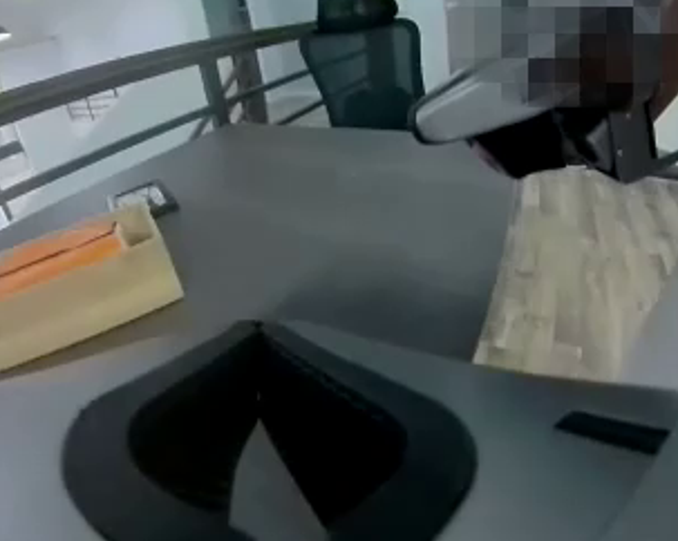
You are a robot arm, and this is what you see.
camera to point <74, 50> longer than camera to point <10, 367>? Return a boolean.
true
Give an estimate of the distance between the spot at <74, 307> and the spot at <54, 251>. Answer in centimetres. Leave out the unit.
6.2
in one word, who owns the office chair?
unknown
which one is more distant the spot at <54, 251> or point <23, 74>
point <23, 74>
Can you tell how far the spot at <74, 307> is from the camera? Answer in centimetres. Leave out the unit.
26.7
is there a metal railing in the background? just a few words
yes, behind the table
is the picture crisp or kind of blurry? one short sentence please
it's kind of blurry, with soft edges and a pixelated patch at the top right.
